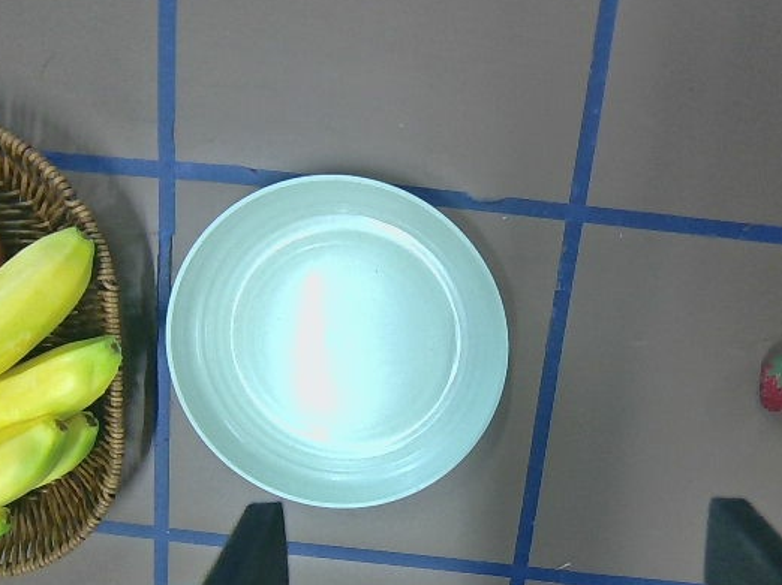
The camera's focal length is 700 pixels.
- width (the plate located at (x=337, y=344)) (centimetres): 19.6
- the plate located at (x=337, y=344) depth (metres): 0.422
